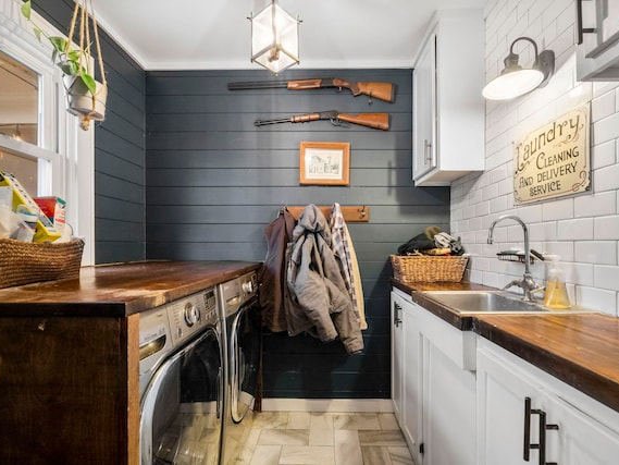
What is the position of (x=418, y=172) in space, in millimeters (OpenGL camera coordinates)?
(705, 386, -1992)

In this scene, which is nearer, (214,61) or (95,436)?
(95,436)

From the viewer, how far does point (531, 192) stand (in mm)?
1272

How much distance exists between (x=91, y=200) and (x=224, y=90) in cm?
111

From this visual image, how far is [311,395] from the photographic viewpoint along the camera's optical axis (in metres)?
2.12

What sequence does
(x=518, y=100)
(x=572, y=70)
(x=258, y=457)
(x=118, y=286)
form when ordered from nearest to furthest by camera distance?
(x=118, y=286) → (x=572, y=70) → (x=518, y=100) → (x=258, y=457)

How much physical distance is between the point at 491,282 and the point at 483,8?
1476 millimetres

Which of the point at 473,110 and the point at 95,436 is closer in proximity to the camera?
the point at 95,436

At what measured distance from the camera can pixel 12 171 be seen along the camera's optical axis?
1.36m

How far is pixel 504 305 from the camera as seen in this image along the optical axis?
1.30 metres

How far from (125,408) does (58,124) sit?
1.53 m

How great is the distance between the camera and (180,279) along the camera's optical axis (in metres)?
1.11

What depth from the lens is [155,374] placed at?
2.58 feet

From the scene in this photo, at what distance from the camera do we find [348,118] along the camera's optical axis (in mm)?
2114

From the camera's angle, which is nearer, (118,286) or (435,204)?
(118,286)

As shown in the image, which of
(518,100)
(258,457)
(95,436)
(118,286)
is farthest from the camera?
(258,457)

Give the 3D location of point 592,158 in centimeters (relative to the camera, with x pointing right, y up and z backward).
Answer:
(93, 24, -100)

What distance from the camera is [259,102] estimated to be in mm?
2186

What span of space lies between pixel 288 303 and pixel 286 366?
0.62 meters

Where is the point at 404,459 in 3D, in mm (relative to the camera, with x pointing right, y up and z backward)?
(505, -1200, -1642)

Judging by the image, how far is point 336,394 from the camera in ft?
6.94

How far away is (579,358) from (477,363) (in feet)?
1.27

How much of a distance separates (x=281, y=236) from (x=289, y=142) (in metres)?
0.70
